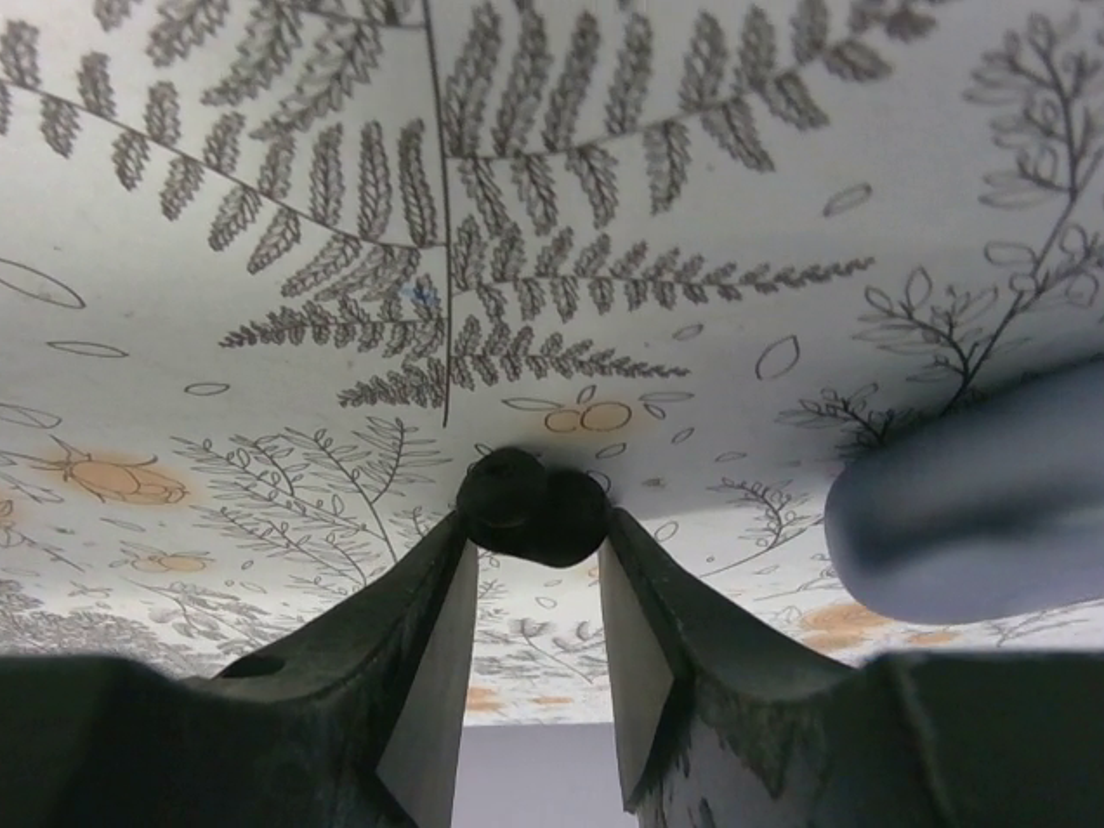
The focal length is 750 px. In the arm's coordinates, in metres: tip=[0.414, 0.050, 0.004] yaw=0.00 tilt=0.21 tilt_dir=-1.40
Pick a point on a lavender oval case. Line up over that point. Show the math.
Lavender oval case: pixel (1077, 493)
Going straight down, the gripper lands at: (535, 512)
Gap right in the image: about 0.069 m
Gap up in the image: about 0.052 m
Image right, in the arm's axes = (cos(yaw), sin(yaw)) = (cos(0.00), sin(0.00)) = (1.000, 0.000)
Image up, in the arm's axes = (-sin(yaw), cos(yaw)) = (0.000, 1.000)
Move = gap right * image right + gap up * image up = 0.069 * (1.000, 0.000) + 0.052 * (0.000, 1.000) = (0.069, 0.052) m
Goal = tip + move = (0.414, 0.050) + (0.069, 0.052) = (0.483, 0.102) m
Length of the move = sqrt(0.069^2 + 0.052^2) = 0.086 m
Lined up before moving (within 0.02 m)? 0.086 >= 0.02, so no
